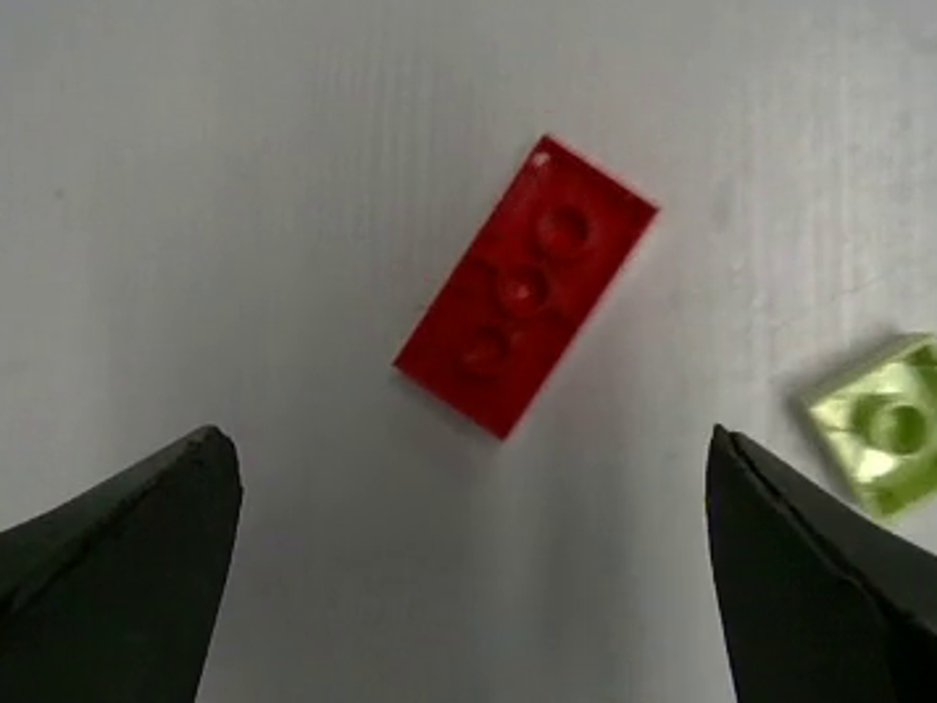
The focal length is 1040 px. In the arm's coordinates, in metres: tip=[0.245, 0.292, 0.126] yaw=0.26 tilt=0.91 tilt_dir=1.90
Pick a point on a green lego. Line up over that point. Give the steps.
Green lego: pixel (901, 427)
Going straight down, the gripper lands at: (518, 421)
Error right in the image ~ 0.085 m
Error up in the image ~ -0.001 m
Image right, in the arm's axes = (cos(yaw), sin(yaw)) = (cos(0.26), sin(0.26)) = (0.966, 0.257)
Image up, in the arm's axes = (-sin(yaw), cos(yaw)) = (-0.257, 0.966)
Move = error right * image right + error up * image up = 0.085 * (0.966, 0.257) + (-0.001) * (-0.257, 0.966) = (0.082, 0.021) m
New position = tip + move = (0.245, 0.292) + (0.082, 0.021) = (0.327, 0.313) m
Distance to move = sqrt(0.082**2 + 0.021**2) = 0.085 m
Lined up before moving (within 0.02 m)? 0.085 >= 0.02, so no
